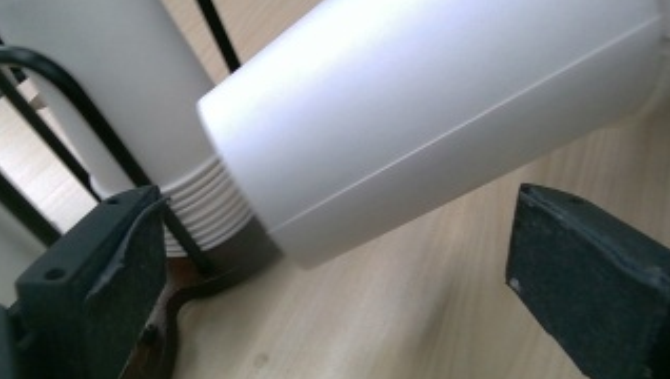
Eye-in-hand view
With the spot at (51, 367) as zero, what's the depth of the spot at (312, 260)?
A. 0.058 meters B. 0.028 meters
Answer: A
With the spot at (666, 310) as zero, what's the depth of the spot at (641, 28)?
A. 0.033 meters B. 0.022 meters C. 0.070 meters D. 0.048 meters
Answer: A
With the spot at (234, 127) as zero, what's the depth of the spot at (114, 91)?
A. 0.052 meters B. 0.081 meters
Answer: A
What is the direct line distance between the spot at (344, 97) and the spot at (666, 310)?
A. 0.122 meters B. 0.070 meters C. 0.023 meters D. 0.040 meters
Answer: B
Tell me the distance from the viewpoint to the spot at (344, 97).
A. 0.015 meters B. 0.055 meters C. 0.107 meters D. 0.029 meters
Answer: C
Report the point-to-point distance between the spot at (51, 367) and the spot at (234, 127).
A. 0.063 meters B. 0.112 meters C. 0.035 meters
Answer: A
